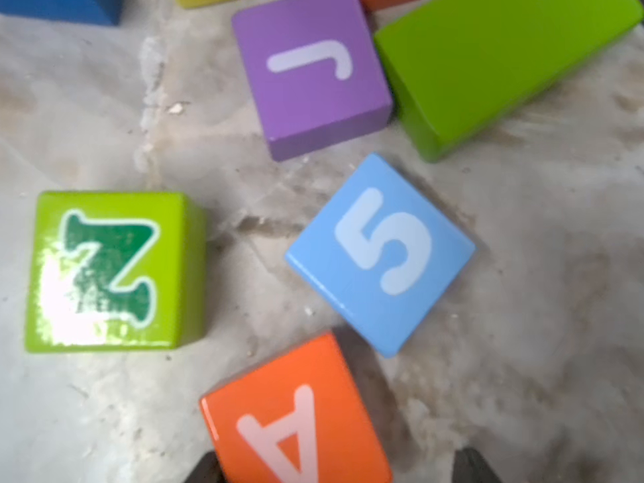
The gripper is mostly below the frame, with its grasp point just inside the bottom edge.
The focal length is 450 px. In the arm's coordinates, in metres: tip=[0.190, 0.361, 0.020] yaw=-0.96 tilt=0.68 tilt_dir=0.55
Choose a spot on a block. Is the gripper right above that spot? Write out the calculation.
Block: at (296, 440)
Spot straight below the gripper: (345, 476)
Error right in the picture: about -0.010 m
Error up in the picture: about 0.010 m
Picture right, in the arm's axes = (cos(yaw), sin(yaw)) = (cos(-0.96), sin(-0.96)) = (0.574, -0.819)
Picture up, in the arm's axes = (-sin(yaw), cos(yaw)) = (0.819, 0.574)
Move = error right * picture right + error up * picture up = -0.010 * (0.574, -0.819) + 0.010 * (0.819, 0.574) = (0.002, 0.014) m
Goal = tip + move = (0.190, 0.361) + (0.002, 0.014) = (0.192, 0.375) m
Length of the move = sqrt(0.002^2 + 0.014^2) = 0.014 m
Lined up (within 0.02 m)? 0.014 < 0.02, so yes
